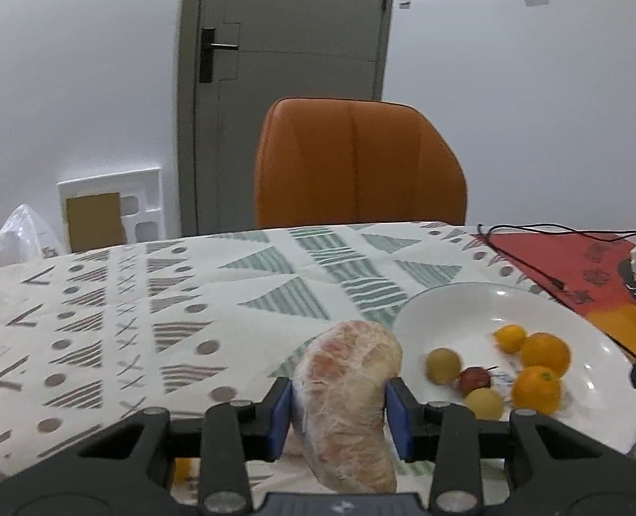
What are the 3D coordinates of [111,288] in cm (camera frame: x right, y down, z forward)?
(-20.7, 2.7, 35.6)

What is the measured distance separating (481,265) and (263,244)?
0.844 ft

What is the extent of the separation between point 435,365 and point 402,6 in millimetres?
1676

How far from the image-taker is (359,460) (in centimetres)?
11.9

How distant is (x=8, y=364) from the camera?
0.243m

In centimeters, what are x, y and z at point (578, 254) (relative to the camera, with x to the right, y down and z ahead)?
(42.3, -1.5, 54.5)

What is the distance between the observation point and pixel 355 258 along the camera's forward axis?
1.415 feet

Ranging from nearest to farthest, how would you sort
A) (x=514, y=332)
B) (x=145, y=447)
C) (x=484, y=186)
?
(x=145, y=447) → (x=514, y=332) → (x=484, y=186)

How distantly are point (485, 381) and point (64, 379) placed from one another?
0.302m

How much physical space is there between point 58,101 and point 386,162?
1336mm

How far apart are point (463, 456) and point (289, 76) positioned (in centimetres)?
167.7

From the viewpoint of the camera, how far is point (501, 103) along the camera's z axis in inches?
40.44

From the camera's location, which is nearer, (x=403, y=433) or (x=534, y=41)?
(x=403, y=433)

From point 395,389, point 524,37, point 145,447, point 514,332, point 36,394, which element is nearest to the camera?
point 145,447

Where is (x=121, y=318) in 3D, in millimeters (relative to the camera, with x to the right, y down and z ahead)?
(-170, 49, 308)

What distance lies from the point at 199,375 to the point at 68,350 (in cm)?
12.0

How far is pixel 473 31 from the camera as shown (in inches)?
42.30

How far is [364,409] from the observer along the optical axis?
13.1 cm

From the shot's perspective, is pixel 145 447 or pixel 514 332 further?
pixel 514 332

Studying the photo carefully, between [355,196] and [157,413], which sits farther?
[355,196]

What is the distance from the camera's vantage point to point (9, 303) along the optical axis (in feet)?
1.046

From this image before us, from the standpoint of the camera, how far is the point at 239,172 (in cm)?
164.1

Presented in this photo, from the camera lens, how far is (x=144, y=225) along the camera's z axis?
156.8cm
